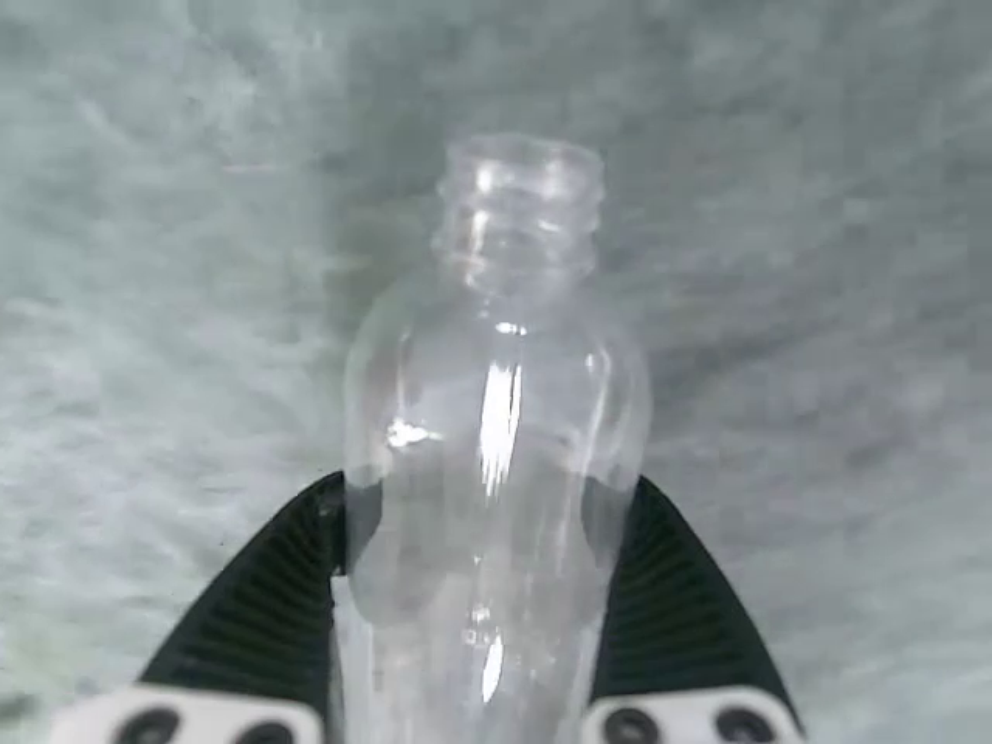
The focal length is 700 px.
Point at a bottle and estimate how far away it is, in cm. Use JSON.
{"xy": [498, 391], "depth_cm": 11.2}
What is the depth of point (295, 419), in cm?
13.0
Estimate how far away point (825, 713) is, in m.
0.169
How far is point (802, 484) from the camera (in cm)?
13.4
